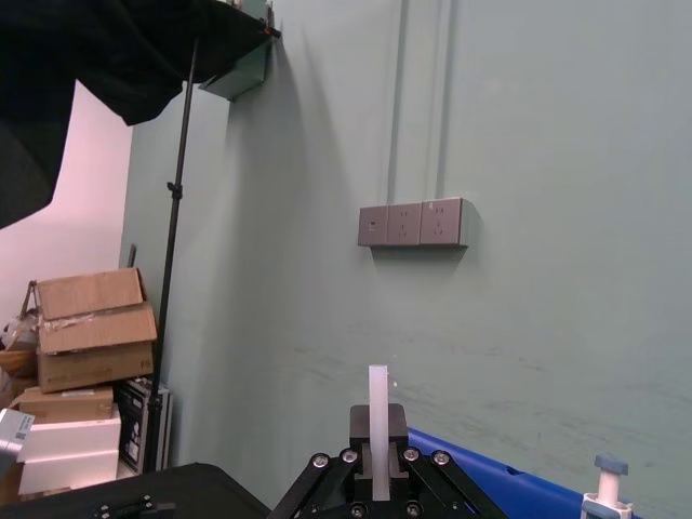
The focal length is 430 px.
Please report the distance between the lens and pixel [28, 47].
(a) 94 in
(b) 61 in
(c) 40 in
Answer: (c)
For this image, determine the depth of pixel [270, 495].
(a) 173 in
(b) 24 in
(c) 90 in
(d) 47 in
Answer: (d)
If I'm looking through this camera, how far away is pixel [221, 141]?
(a) 62 in
(b) 125 in
(c) 30 in
Answer: (a)
What is the distance between the camera and pixel [555, 55]?
(a) 28 in
(b) 5 in
(c) 9 in
(d) 16 in
Answer: (a)
Depth reading at pixel [289, 181]?
(a) 48 in
(b) 74 in
(c) 114 in
Answer: (a)
Pixel [289, 181] is how far from pixel [101, 236]?
(a) 112 in
(b) 65 in
Answer: (b)
Give me the depth of pixel [101, 236].
(a) 11 in
(b) 92 in
(c) 45 in
(d) 22 in
Answer: (b)
what is distance of pixel [367, 16] to the camera
(a) 26 in
(b) 41 in
Answer: (b)
